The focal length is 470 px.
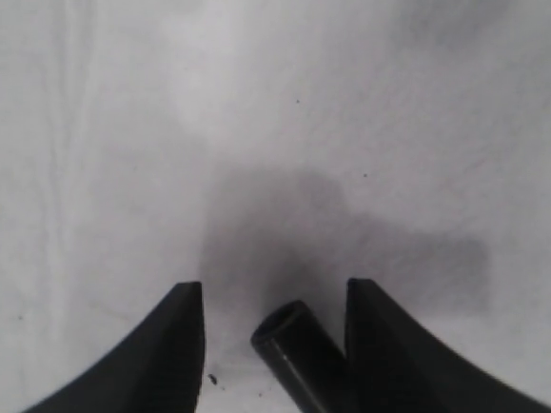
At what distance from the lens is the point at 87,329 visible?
0.134m

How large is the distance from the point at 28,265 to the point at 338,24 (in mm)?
108

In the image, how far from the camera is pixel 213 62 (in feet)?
0.412

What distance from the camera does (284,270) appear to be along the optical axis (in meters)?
0.132

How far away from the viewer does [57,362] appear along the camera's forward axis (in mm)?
136

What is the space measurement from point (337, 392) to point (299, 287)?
0.028 metres

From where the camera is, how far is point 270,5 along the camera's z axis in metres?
0.124

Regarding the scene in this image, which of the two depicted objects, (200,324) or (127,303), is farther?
(127,303)

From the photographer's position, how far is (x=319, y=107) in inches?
5.00

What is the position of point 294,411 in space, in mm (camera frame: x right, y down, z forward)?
(5, 58, 137)

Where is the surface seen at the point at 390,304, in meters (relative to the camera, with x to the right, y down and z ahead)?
(0.024, 0.021, 0.101)

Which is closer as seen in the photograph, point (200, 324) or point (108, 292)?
point (200, 324)

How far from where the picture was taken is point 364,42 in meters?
0.125

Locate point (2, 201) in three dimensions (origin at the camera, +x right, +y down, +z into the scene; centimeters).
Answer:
(-7.6, -0.2, 13.0)

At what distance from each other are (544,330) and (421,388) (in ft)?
0.264

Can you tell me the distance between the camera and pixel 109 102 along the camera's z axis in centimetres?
12.7

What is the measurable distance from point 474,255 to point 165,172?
0.289 feet

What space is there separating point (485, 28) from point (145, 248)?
109 mm

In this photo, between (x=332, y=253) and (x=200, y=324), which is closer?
(x=200, y=324)

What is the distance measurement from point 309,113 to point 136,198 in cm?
5.3

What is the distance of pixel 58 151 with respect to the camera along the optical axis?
0.129 m
